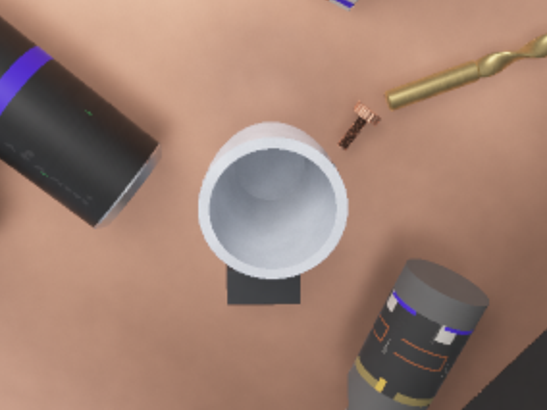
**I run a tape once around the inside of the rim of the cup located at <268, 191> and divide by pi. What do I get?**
5.4 cm

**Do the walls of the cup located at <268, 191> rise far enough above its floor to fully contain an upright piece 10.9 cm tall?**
no

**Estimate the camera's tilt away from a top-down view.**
19 degrees

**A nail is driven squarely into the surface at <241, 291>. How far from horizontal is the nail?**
90 degrees

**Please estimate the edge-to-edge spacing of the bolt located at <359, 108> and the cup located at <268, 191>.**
1.2 cm

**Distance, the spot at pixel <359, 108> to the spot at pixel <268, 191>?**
6.3 cm

